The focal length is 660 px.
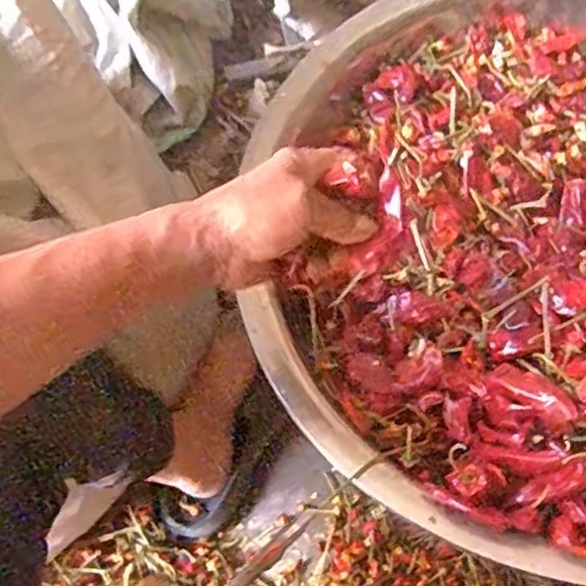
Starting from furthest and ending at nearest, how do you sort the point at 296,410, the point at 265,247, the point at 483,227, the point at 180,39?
the point at 180,39 > the point at 483,227 > the point at 296,410 > the point at 265,247

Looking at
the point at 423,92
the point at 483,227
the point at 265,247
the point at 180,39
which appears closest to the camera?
the point at 265,247

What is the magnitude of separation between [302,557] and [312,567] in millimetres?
18

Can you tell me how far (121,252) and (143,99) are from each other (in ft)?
2.472

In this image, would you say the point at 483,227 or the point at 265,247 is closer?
the point at 265,247

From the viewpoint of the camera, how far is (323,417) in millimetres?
532

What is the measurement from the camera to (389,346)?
1.890 ft

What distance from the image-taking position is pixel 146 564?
2.485 feet

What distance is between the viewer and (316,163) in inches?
17.94

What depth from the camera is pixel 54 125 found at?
0.584m

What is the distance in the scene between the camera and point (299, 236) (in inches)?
17.49

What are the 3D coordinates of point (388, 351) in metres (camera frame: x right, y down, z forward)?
(0.085, 0.053, 0.574)

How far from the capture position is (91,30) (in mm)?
1110

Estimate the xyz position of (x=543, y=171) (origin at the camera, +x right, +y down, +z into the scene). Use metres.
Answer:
(0.262, -0.124, 0.688)

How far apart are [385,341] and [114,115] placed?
0.284 meters

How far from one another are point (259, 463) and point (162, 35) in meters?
0.664

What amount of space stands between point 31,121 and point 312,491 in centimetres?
48.3

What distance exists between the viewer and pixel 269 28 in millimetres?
1206

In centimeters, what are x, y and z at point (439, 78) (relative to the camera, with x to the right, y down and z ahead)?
(16.3, -22.4, 74.5)

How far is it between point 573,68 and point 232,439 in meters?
0.578

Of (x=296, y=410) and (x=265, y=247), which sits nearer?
(x=265, y=247)

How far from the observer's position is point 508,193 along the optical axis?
2.201ft
